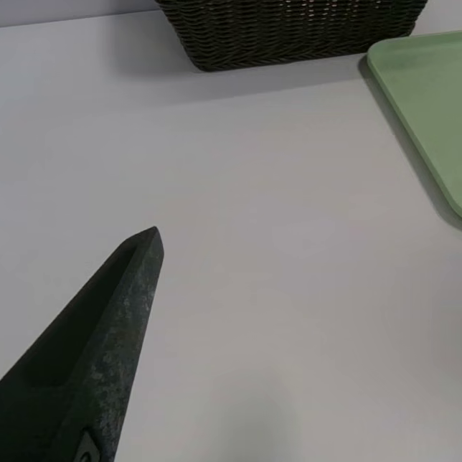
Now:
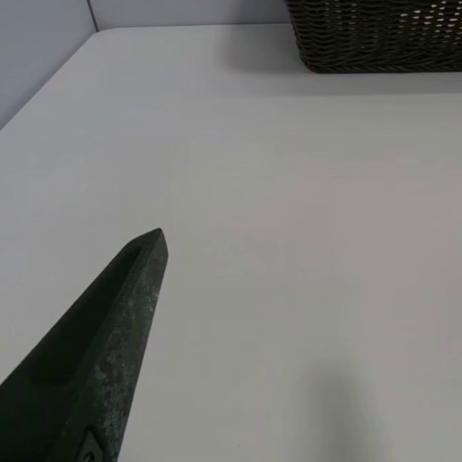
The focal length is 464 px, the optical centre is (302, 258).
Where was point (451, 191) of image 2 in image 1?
[333, 191]
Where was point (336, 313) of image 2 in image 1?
[244, 323]
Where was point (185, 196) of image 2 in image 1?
[98, 227]
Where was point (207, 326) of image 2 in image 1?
[140, 352]
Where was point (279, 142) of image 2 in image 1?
[177, 156]
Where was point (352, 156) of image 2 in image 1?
[245, 164]
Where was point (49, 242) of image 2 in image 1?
out of view
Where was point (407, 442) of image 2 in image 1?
[307, 421]
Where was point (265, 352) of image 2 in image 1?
[191, 368]
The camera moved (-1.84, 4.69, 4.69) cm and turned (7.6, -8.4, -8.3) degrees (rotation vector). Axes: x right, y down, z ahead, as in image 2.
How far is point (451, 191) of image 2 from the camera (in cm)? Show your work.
Match in image 1: (333, 191)
Lens distortion: small
Corrected for the turn = (333, 191) rotated by (-7.6, 8.4, 8.3) degrees = (407, 262)
Disparity in y = 262 - 191 = 71 px
Pixels from centre = 262 - 258 = 4 px
Depth = (focal length · move down - pixels from centre · move ahead) / disparity = (464 · 4.69 - 4 · 4.69) / 71 = (2176.16 - 18.76) / 71 = 2157.4 / 71 = 30.4 cm
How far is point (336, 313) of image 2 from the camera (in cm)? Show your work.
Match in image 1: (244, 323)
Lens distortion: small
Corrected for the turn = (244, 323) rotated by (-7.6, 8.4, 8.3) degrees = (298, 382)
Disparity in y = 382 - 313 = 69 px
Pixels from centre = 382 - 258 = 124 px
Depth = (focal length · move down - pixels from centre · move ahead) / disparity = (464 · 4.69 - 124 · 4.69) / 69 = (2176.16 - 581.56) / 69 = 1594.6 / 69 = 23.1 cm
